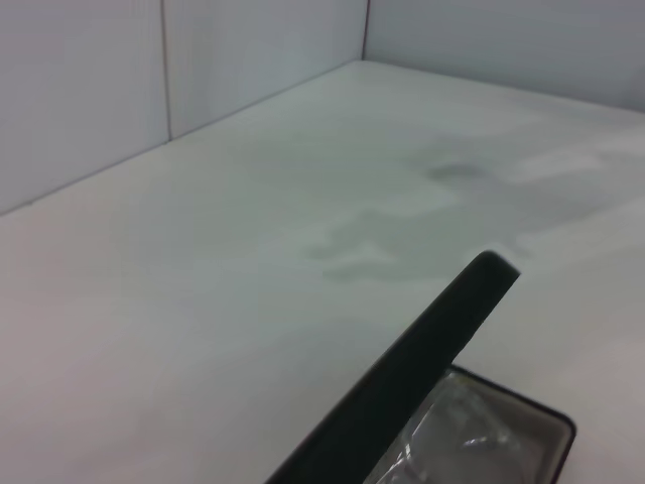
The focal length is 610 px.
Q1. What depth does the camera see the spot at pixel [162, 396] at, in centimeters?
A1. 27.0 centimeters

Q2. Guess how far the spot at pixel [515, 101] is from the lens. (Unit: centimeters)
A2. 68.5 centimeters

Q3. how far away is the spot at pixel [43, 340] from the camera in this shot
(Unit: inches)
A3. 11.7 inches

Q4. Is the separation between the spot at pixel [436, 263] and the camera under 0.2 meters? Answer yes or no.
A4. No

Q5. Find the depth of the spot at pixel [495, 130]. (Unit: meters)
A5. 0.598 meters

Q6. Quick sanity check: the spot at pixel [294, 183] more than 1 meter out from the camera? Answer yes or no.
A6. No

